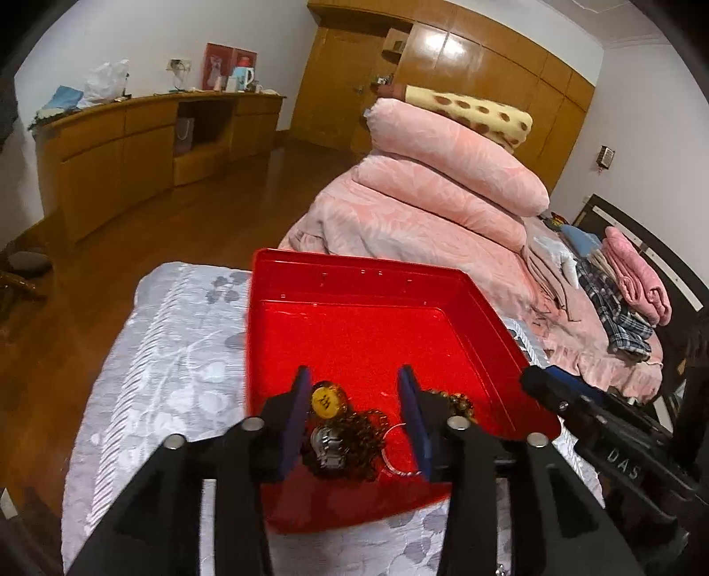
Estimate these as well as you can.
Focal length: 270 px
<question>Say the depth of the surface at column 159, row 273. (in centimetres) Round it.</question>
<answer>27 cm</answer>
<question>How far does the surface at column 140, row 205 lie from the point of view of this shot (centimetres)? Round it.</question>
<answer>111 cm</answer>
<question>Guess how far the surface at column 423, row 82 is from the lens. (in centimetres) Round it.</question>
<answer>218 cm</answer>
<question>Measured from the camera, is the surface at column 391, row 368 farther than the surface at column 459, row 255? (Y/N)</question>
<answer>N</answer>
